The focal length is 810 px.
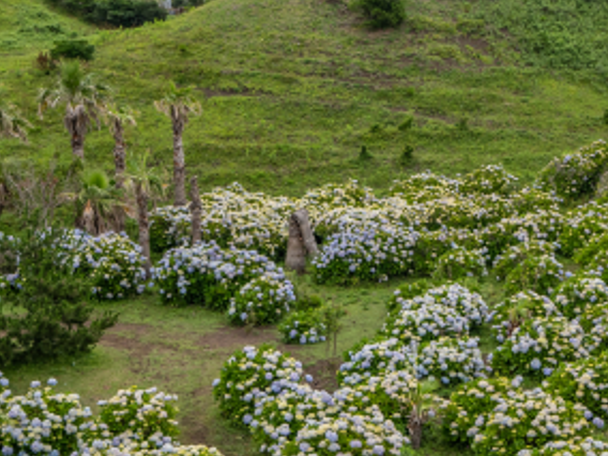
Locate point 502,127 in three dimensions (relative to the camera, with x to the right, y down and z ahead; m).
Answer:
(7.93, -4.02, 31.64)

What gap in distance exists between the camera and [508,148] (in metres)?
30.0

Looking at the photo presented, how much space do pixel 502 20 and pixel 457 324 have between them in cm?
2772

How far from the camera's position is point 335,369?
15.6m

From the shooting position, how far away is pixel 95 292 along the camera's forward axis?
2004cm

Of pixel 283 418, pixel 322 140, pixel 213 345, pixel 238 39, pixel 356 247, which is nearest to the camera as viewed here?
pixel 283 418

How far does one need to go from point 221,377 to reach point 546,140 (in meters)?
20.3

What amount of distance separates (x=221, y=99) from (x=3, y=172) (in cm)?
1183

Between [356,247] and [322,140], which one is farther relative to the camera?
[322,140]

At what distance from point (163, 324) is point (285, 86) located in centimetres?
1836

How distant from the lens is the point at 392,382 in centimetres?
1267

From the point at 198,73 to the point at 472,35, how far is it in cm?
1341

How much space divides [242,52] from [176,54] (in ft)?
9.95

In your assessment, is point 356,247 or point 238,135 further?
point 238,135

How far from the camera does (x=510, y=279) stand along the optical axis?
58.1 ft

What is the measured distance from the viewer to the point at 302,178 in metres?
28.8

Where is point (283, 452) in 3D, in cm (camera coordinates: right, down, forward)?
(-26, 307, 1115)

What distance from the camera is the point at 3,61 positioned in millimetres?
37529

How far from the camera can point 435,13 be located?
132ft

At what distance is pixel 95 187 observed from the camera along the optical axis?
2194 centimetres

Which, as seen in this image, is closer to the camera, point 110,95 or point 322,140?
point 110,95

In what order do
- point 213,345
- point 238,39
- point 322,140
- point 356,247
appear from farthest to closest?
point 238,39 → point 322,140 → point 356,247 → point 213,345

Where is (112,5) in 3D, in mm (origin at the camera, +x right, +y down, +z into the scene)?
(-12091, -14181, 51875)
